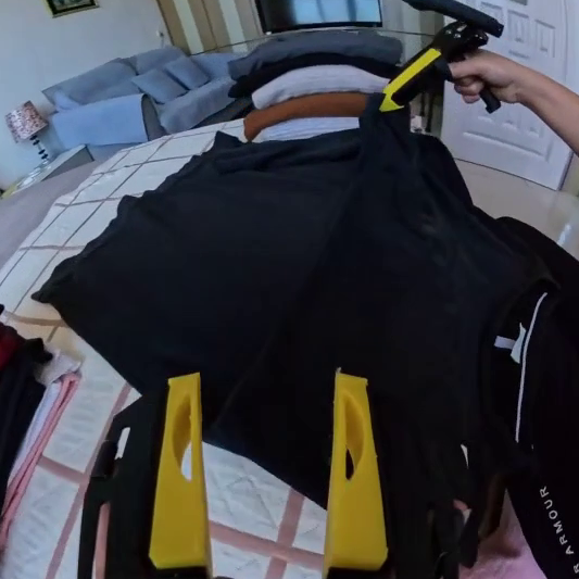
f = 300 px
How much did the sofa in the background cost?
Can't tell from the photo
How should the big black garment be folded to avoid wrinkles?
Spread it flat and smooth it first
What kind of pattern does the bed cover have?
Pinkish-brown crossing lines on white
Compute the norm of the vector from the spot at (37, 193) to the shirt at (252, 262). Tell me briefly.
Best guess: 1.355 meters.
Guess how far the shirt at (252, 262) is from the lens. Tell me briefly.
0.406 meters or so.
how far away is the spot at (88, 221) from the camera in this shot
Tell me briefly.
About 0.655 meters from the camera.
